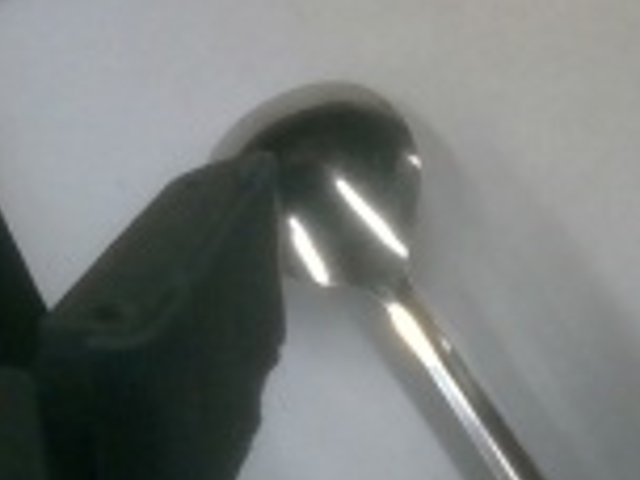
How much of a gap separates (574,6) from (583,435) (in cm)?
8.2

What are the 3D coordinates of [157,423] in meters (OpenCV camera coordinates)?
(-0.011, 0.013, 0.071)

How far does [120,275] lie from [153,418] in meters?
0.014

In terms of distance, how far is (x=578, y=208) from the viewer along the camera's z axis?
15.6 cm

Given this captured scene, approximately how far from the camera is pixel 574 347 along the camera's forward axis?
0.148 metres

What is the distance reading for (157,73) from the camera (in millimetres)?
188

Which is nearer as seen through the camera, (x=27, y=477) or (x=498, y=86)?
(x=27, y=477)

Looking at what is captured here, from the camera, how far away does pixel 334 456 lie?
152 millimetres

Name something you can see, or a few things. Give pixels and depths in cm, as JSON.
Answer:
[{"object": "spoon", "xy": [351, 195], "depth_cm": 15.8}]

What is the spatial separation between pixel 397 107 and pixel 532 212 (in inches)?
1.32

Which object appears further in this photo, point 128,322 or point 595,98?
point 595,98

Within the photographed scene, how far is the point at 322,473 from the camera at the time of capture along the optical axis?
151 millimetres

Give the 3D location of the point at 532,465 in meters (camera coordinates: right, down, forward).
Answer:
(0.033, 0.035, 0.143)

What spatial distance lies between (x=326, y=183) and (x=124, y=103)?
5.1cm

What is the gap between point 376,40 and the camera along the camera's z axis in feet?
0.587

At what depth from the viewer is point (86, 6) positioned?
0.653ft

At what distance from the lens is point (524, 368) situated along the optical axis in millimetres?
149
